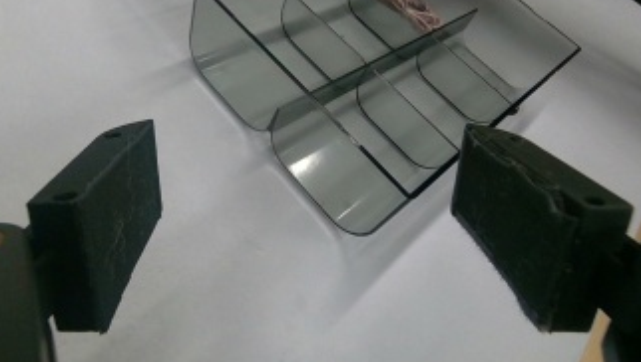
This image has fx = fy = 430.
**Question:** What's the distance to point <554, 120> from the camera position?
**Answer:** 29.9 cm

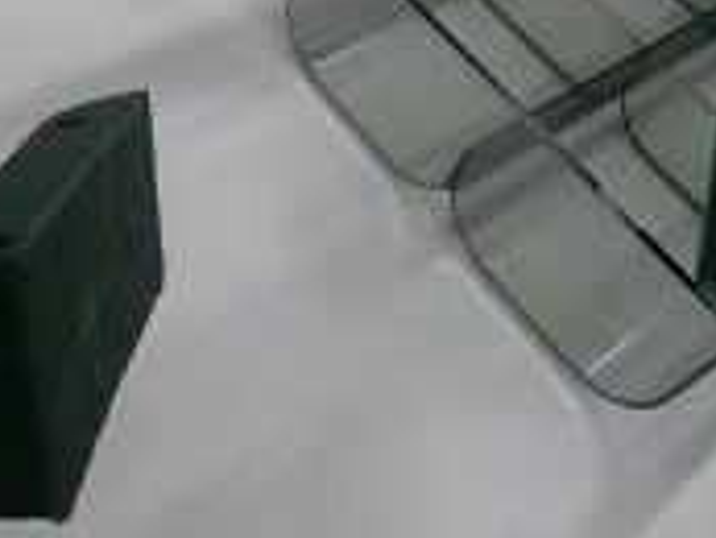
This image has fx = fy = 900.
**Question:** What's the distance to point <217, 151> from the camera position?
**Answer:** 19.9 cm

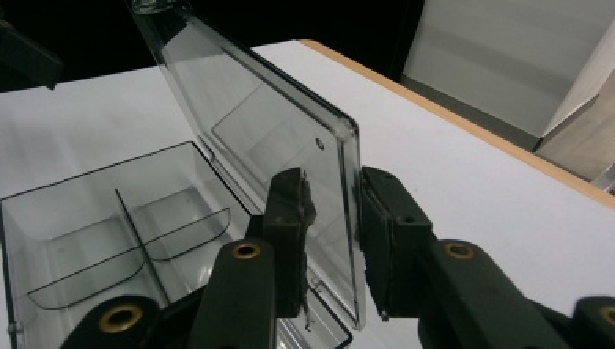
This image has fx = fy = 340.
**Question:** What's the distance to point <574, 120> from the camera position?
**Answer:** 179.9 cm

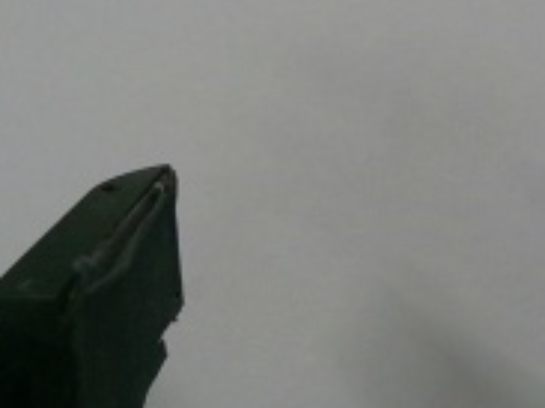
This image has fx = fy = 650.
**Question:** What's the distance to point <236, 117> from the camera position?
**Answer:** 17.8 cm

